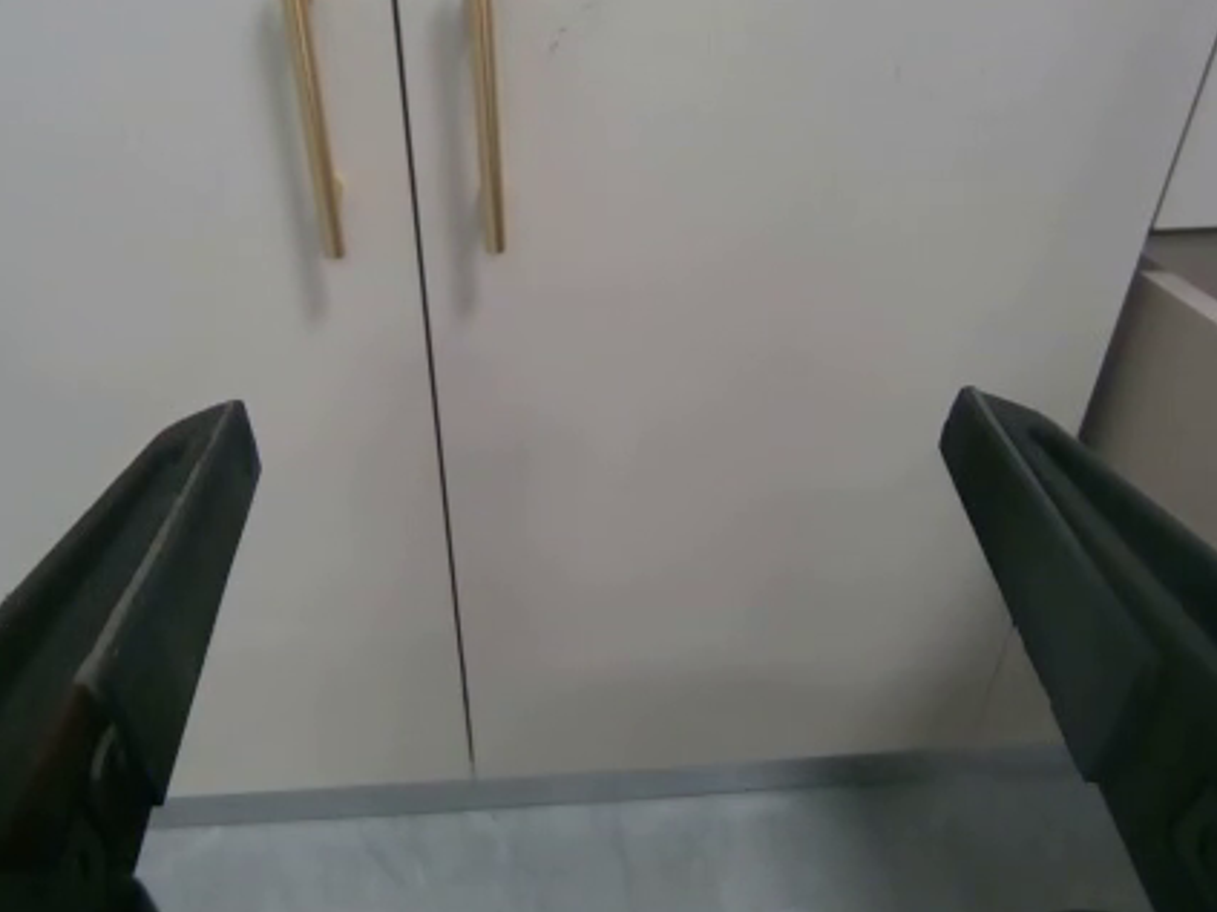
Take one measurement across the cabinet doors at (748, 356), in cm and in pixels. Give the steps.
Physical span ~ 40.5 cm
Opposite edges: (435, 356), (1103, 356)
Span in pixels = 1103 - 435 = 668 px
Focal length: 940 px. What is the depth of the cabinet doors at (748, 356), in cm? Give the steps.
Depth = focal length * physical span / span in pixels = 940 * 40.5 / 668 = 57.0 cm
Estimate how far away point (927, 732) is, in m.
0.78
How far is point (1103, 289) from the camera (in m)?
0.54
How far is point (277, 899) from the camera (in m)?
0.84
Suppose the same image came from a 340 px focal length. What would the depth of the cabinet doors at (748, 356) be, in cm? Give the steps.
Depth = focal length * physical span / span in pixels = 340 * 40.5 / 668 = 20.6 cm
